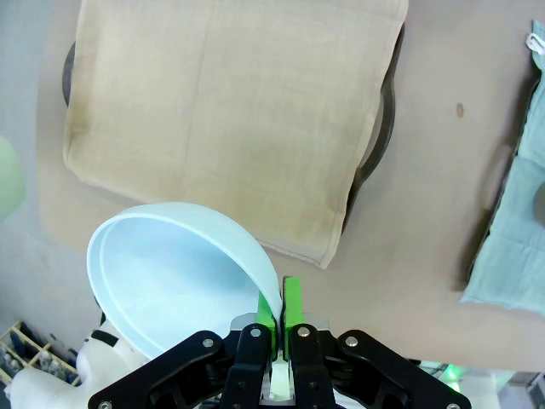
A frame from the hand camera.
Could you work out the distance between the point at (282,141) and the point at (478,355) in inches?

about 18.3 in

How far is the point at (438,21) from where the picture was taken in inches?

about 10.3 in

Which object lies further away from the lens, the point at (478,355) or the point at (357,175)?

the point at (478,355)

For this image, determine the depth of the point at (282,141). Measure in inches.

about 13.2 in

